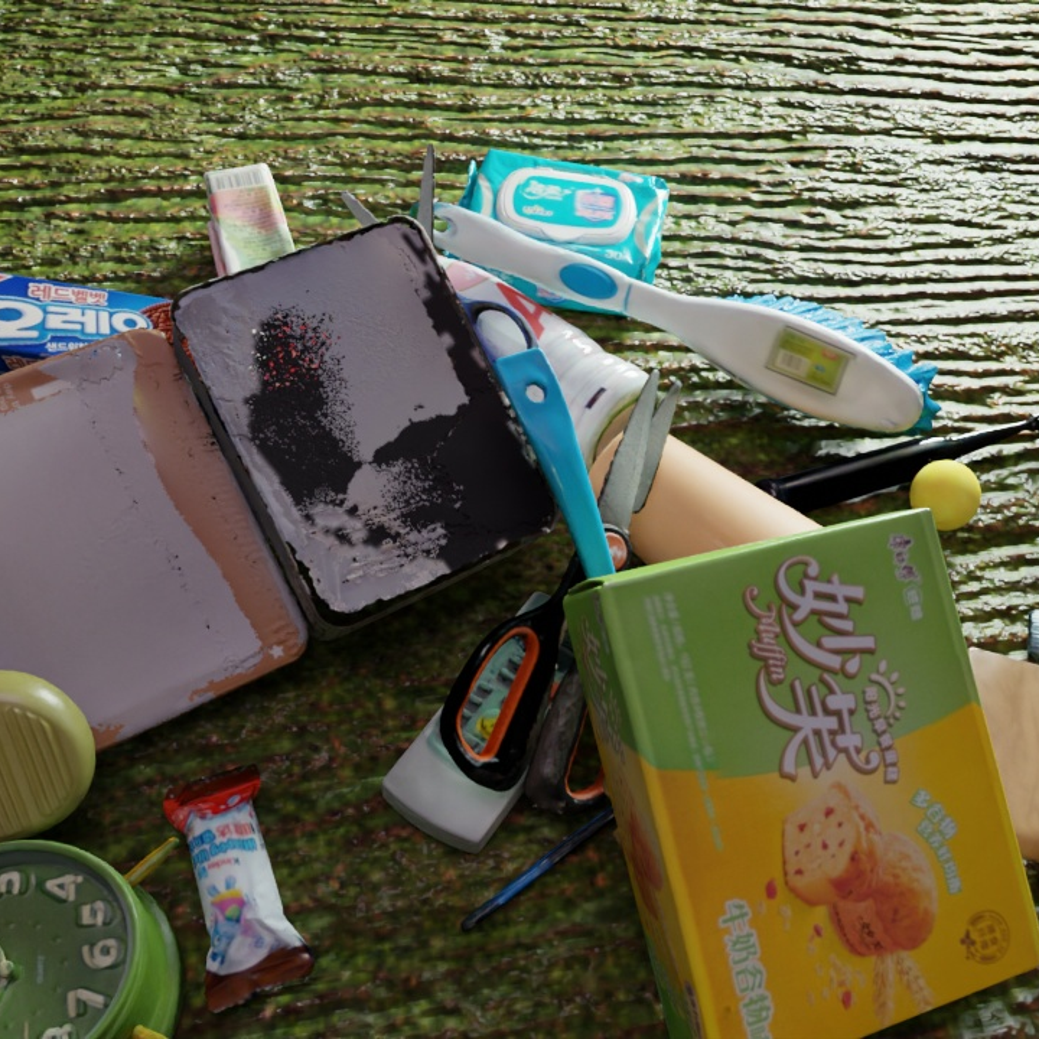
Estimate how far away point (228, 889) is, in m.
0.563
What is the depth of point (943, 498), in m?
0.736
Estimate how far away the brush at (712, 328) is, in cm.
76.9
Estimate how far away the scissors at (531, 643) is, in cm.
63.3
